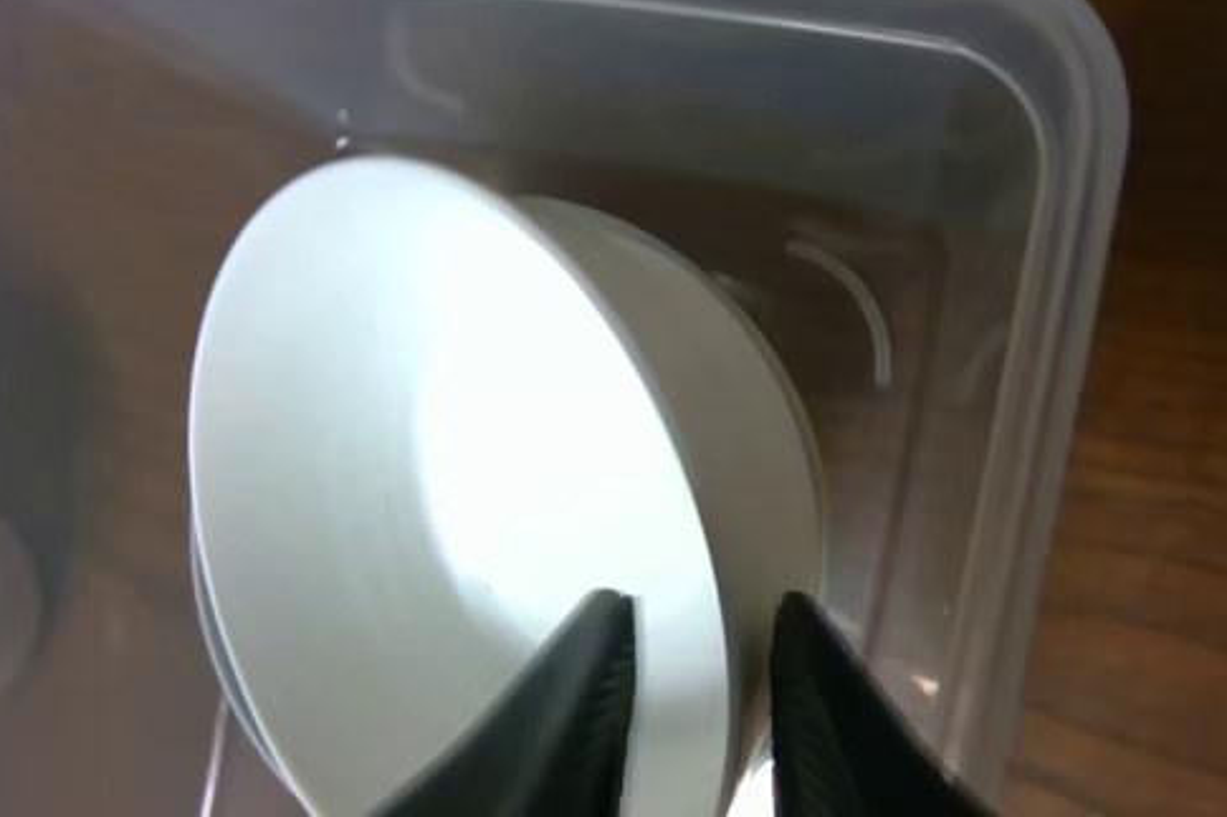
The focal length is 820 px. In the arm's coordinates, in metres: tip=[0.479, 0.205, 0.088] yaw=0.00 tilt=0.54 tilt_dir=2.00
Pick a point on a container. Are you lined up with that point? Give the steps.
Container: pixel (815, 92)
Going straight down, the gripper lands at: (792, 538)
Error right in the image: about 0.006 m
Error up in the image: about 0.100 m
Image right, in the arm's axes = (cos(yaw), sin(yaw)) = (cos(0.00), sin(0.00)) = (1.000, 0.000)
Image up, in the arm's axes = (-sin(yaw), cos(yaw)) = (0.000, 1.000)
Move = error right * image right + error up * image up = 0.006 * (1.000, 0.000) + 0.100 * (0.000, 1.000) = (0.006, 0.100) m
New position = tip + move = (0.479, 0.205) + (0.006, 0.100) = (0.485, 0.305) m
Distance to move = sqrt(0.006^2 + 0.100^2) = 0.100 m
Lined up (within 0.02 m)? 0.100 >= 0.02, so no
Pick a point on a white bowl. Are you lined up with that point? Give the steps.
White bowl: pixel (474, 448)
Going straight down, the gripper lands at: (792, 538)
Error right in the image: about -0.058 m
Error up in the image: about 0.021 m
Image right, in the arm's axes = (cos(yaw), sin(yaw)) = (cos(0.00), sin(0.00)) = (1.000, 0.000)
Image up, in the arm's axes = (-sin(yaw), cos(yaw)) = (0.000, 1.000)
Move = error right * image right + error up * image up = -0.058 * (1.000, 0.000) + 0.021 * (0.000, 1.000) = (-0.058, 0.021) m
New position = tip + move = (0.479, 0.205) + (-0.058, 0.021) = (0.421, 0.226) m
Distance to move = sqrt((-0.058)^2 + 0.021^2) = 0.062 m
Lined up (within 0.02 m)? 0.062 >= 0.02, so no
